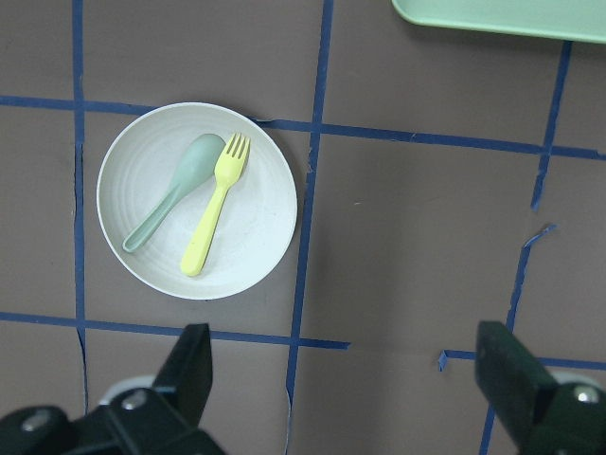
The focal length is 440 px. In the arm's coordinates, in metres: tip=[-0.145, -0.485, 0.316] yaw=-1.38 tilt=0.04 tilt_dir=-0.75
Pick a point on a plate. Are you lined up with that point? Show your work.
Plate: pixel (256, 250)
Spot straight below the gripper: (318, 209)
Offset right in the image: about -0.066 m
Offset up in the image: about -0.041 m
Image right, in the arm's axes = (cos(yaw), sin(yaw)) = (cos(-1.38), sin(-1.38)) = (0.190, -0.982)
Image up, in the arm's axes = (-sin(yaw), cos(yaw)) = (0.982, 0.190)
Move = offset right * image right + offset up * image up = -0.066 * (0.190, -0.982) + (-0.041) * (0.982, 0.190) = (-0.053, 0.057) m
New position = tip + move = (-0.145, -0.485) + (-0.053, 0.057) = (-0.198, -0.428) m
Length of the move = sqrt((-0.053)^2 + 0.057^2) = 0.078 m
Lined up (within 0.02 m)? 0.078 >= 0.02, so no
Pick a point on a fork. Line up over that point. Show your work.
Fork: pixel (212, 217)
Spot straight below the gripper: (318, 209)
Offset right in the image: about -0.109 m
Offset up in the image: about -0.004 m
Image right, in the arm's axes = (cos(yaw), sin(yaw)) = (cos(-1.38), sin(-1.38)) = (0.190, -0.982)
Image up, in the arm's axes = (-sin(yaw), cos(yaw)) = (0.982, 0.190)
Move = offset right * image right + offset up * image up = -0.109 * (0.190, -0.982) + (-0.004) * (0.982, 0.190) = (-0.025, 0.106) m
New position = tip + move = (-0.145, -0.485) + (-0.025, 0.106) = (-0.170, -0.379) m
Length of the move = sqrt((-0.025)^2 + 0.106^2) = 0.109 m
Lined up already (within 0.02 m)? 0.109 >= 0.02, so no
